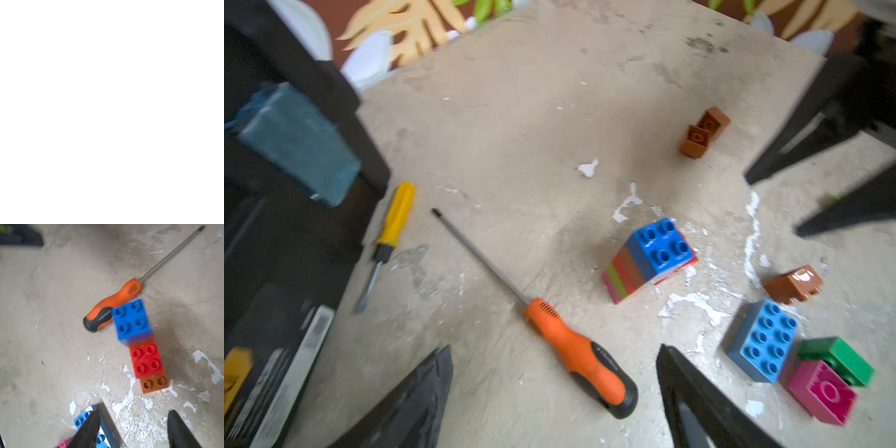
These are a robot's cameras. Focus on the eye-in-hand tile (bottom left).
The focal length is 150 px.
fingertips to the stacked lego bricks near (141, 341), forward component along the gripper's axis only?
Roughly 0.071 m
